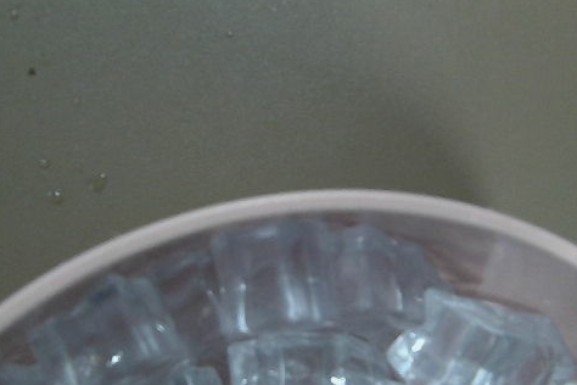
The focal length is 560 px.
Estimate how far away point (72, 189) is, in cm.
18.8
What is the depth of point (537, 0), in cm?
19.8
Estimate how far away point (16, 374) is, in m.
0.118
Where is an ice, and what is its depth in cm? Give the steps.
Pixel: (290, 374)
Edges: (230, 375), (385, 375)
Apparent size = 385 − 230 = 155 px
Real size ≈ 3.9 cm
Depth = focal length × real size / apparent size = 560 × 3.9 / 155 = 14.1 cm
